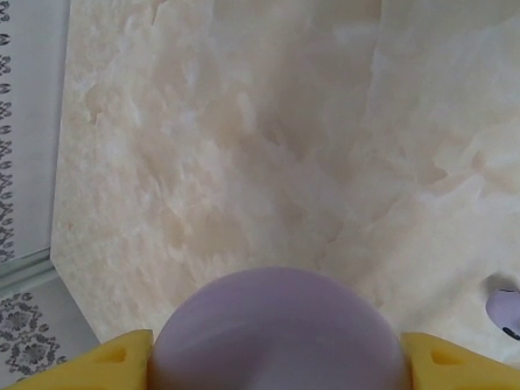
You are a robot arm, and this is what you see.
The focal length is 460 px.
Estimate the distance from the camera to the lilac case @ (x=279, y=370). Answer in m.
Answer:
0.074m
